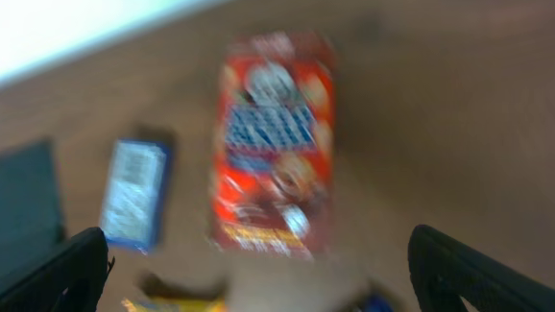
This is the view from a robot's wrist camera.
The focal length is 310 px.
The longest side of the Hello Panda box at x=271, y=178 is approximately 14.3 cm.
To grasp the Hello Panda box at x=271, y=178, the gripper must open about 7.6 cm.
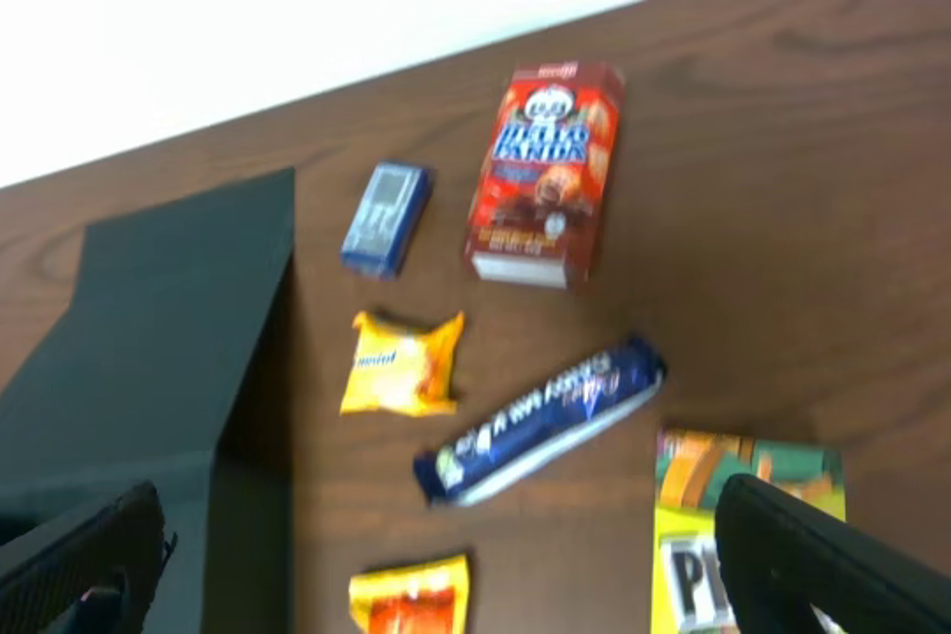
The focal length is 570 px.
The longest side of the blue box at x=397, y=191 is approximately 8.1 cm.
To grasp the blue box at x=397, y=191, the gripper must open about 4.0 cm.
